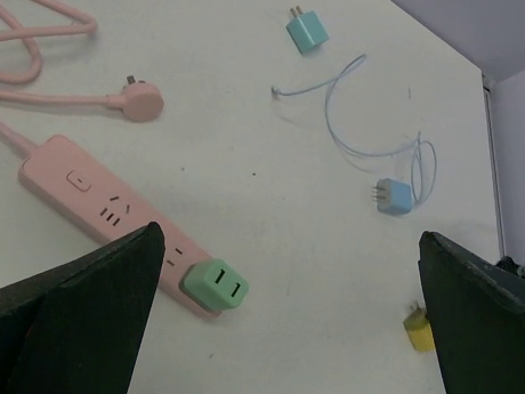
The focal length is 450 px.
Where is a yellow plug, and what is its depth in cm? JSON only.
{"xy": [417, 324], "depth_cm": 58.8}
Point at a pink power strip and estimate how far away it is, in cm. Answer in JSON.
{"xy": [59, 171], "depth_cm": 34.5}
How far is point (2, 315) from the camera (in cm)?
7.5
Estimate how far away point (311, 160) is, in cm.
55.4
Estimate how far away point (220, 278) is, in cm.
36.0
